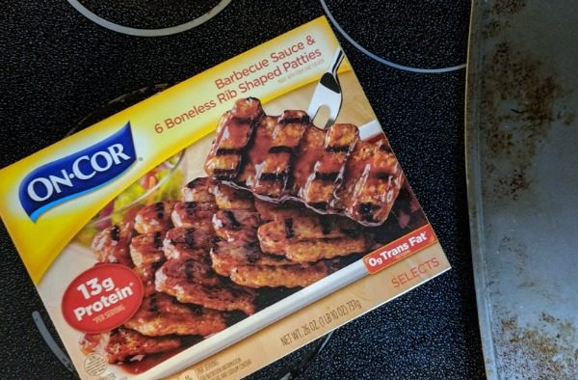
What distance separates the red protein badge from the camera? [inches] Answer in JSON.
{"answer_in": 23}

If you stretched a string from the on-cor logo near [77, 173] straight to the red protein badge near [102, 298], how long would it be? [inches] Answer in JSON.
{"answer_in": 4}

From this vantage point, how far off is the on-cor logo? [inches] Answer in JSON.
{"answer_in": 23}

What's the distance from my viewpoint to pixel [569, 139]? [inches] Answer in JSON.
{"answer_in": 25}

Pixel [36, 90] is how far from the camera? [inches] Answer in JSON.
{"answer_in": 23}

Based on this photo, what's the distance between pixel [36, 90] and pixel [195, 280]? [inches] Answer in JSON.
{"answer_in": 7}

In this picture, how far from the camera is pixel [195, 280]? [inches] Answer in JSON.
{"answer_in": 23}

